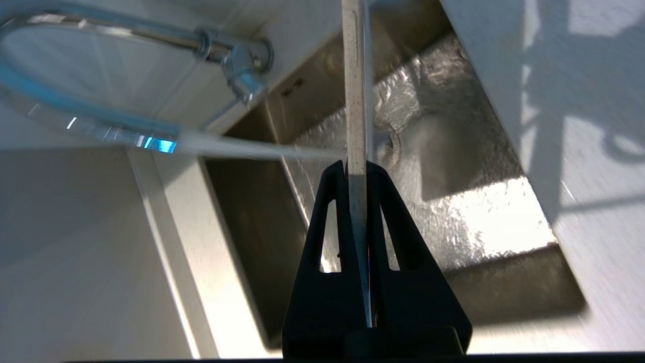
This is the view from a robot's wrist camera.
distance from the faucet located at column 237, row 61 to the surface at column 263, row 97 (cm):
6
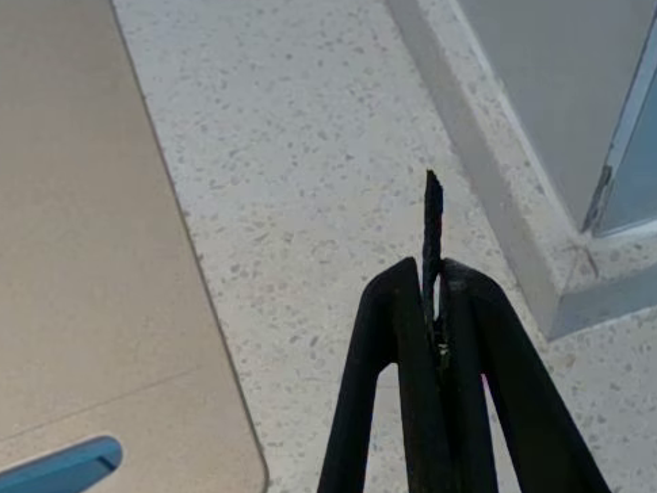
distance from the surface at column 642, row 331 to the surface at column 4, row 56 (cm):
32
